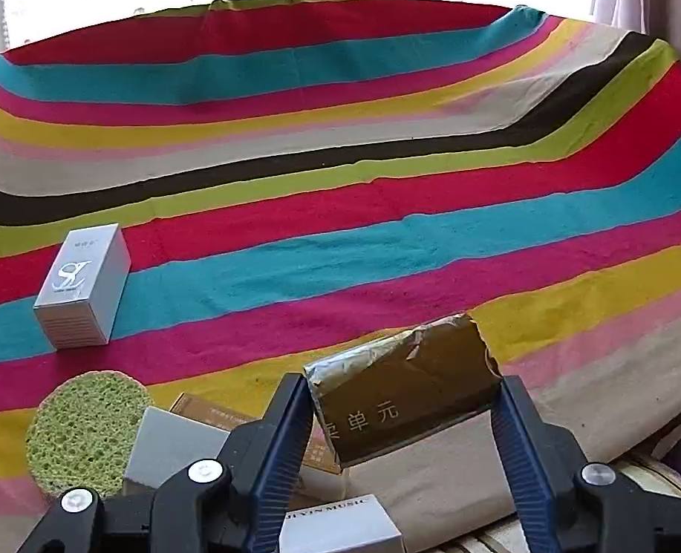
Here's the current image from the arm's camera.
the small carton at (83,288) depth	23.8 cm.
foreground pick, the round sponge at (83,433) vs pixel (425,33)	The round sponge at (83,433).
camera depth of the striped cloth at (334,168)	42.1 cm.
pixel (528,502) depth value	7.9 cm.
deeper of pixel (510,266) and pixel (460,30)	Pixel (460,30).
